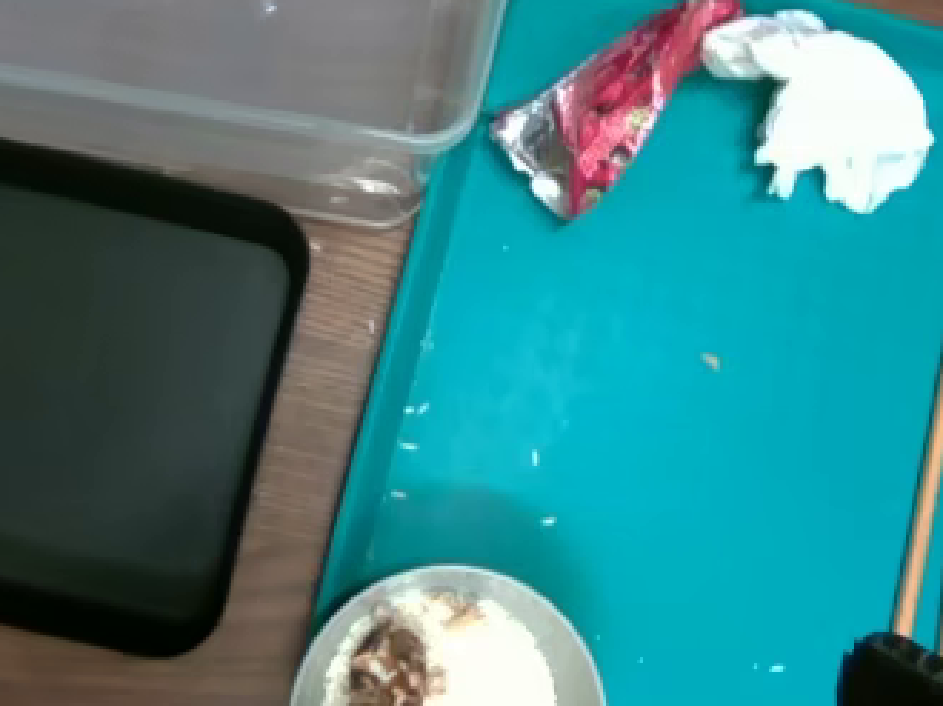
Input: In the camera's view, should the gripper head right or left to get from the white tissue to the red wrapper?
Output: Left.
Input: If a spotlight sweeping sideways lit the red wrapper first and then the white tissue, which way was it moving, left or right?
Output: Right.
